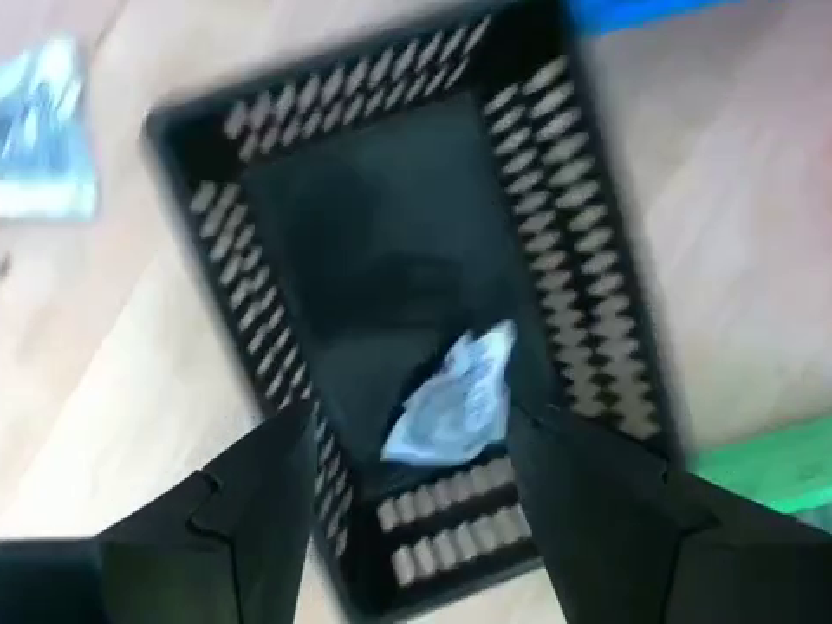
**Question:** The small white packet @ x=449, y=423: offset from the fingertips, in the hand frame (cm)? Digits only. Count right and up and forward as positive.
**Answer:** 2.2, -4.5, 7.4

